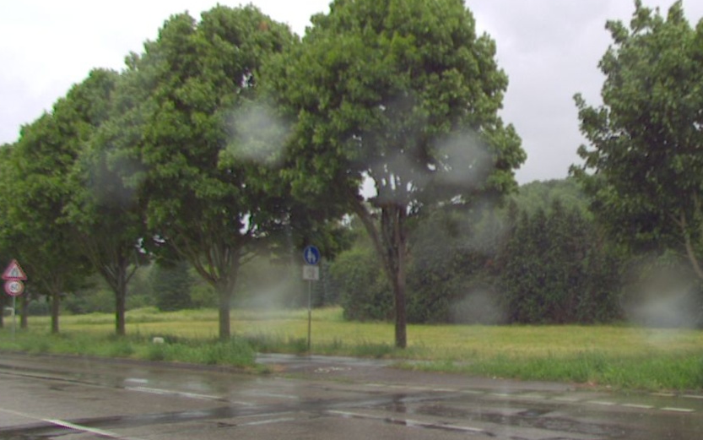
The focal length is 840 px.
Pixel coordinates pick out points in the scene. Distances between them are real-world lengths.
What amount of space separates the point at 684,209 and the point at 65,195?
25.9 meters

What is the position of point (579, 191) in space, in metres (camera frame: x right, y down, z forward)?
(5.97, -0.76, 21.63)

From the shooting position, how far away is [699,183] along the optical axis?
19.1m

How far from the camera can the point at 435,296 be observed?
6625cm

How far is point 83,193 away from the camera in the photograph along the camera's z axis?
1444 inches

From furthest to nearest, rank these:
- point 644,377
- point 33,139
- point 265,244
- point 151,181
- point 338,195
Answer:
point 33,139, point 265,244, point 151,181, point 338,195, point 644,377

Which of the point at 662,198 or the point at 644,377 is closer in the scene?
the point at 644,377

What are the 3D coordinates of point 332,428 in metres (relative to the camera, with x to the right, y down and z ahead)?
(-0.22, 2.49, 10.33)

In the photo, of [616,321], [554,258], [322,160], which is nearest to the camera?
[322,160]

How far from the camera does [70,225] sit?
36.5 m

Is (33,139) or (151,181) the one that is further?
(33,139)

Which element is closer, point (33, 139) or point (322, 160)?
point (322, 160)

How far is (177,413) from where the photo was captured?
12.7 m

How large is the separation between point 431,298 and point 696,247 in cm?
4615

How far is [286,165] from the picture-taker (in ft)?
78.2

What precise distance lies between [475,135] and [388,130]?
2.38 metres

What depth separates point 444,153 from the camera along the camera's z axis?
2220 cm

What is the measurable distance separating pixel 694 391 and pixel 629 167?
7.07 meters

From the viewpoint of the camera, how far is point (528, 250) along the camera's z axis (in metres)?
59.6

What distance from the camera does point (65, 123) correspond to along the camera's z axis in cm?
3862

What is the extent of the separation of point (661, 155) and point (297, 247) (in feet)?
50.1

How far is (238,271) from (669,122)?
18.7 m

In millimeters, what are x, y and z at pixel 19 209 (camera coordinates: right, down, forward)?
(-13597, -301, 37667)
